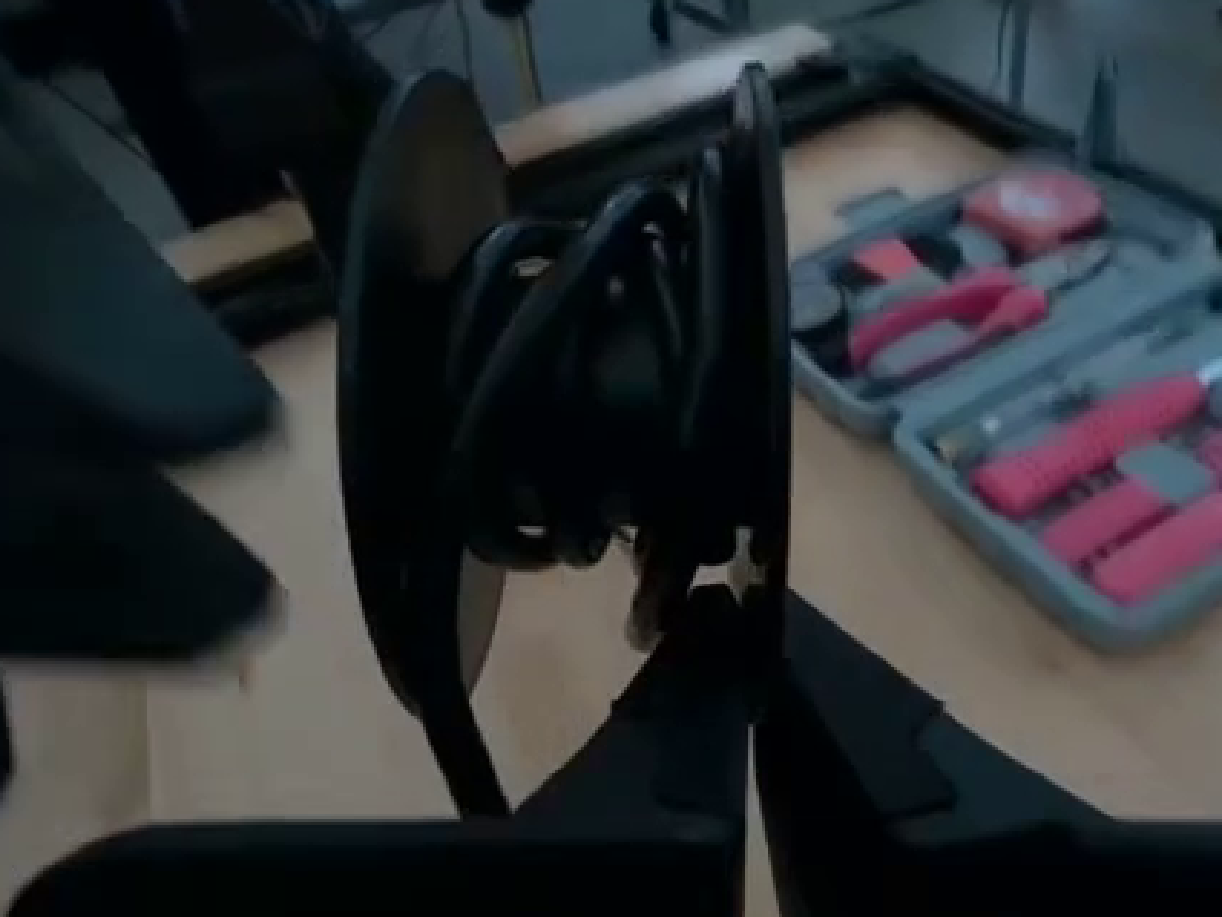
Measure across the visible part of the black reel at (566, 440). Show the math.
Actual size ~ 4.5 cm
Edge pixels: (341, 445), (790, 436)
Apparent size = sqrt((790 - 341)**2 + (445 - 436)**2) = 449 px
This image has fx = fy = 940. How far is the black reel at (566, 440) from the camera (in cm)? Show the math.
Distance from the camera = focal length * actual size / apparent size = 940 * 4.5 / 449 = 9.4 cm
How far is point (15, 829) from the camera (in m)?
0.34
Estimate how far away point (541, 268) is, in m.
0.11
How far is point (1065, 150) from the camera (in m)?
0.52
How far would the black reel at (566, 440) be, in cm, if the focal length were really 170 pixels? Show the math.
Distance from the camera = focal length * actual size / apparent size = 170 * 4.5 / 449 = 1.7 cm
